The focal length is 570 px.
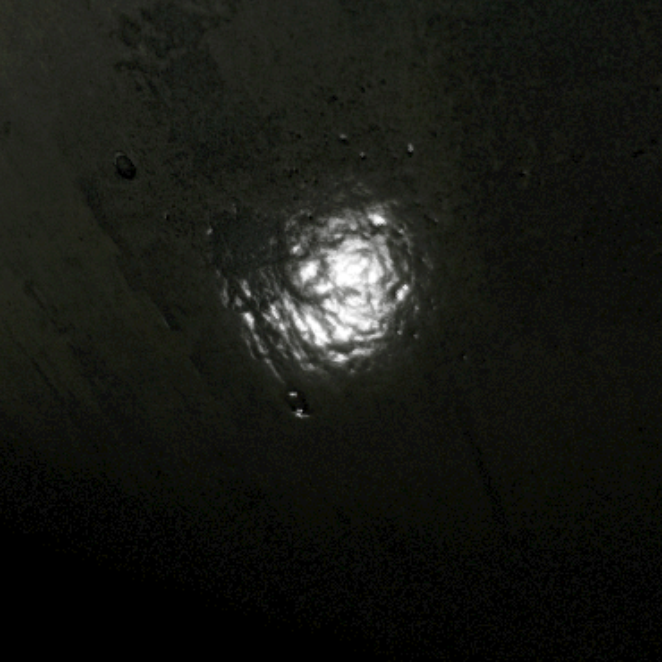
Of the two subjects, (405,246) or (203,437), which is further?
(203,437)

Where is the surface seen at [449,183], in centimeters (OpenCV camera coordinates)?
(15, -19, 74)

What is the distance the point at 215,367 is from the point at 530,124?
2.33 ft

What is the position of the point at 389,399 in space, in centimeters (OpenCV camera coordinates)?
(10, 12, 97)

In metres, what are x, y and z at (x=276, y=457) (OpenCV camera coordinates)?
(-0.11, 0.26, 1.18)

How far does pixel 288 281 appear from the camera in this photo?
931mm

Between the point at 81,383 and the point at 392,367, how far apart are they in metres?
0.79

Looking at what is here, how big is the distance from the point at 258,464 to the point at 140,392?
30cm

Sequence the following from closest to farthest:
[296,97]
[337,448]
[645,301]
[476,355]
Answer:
1. [645,301]
2. [296,97]
3. [476,355]
4. [337,448]

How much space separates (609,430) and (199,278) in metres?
0.71

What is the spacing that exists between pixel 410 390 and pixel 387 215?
0.99 feet

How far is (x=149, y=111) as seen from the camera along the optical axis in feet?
2.88

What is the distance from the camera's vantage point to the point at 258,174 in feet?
2.80

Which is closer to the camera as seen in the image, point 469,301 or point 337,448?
point 469,301

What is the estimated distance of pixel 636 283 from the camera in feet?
2.30

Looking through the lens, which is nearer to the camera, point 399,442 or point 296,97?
point 296,97

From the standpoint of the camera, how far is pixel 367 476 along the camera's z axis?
3.59 ft

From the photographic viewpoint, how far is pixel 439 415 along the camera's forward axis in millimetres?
943

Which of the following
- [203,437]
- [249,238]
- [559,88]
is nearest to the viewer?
[559,88]

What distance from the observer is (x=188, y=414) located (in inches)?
48.3

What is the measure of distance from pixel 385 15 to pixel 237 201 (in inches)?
13.5

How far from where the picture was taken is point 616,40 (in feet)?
1.94

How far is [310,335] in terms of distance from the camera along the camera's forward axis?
3.18 feet
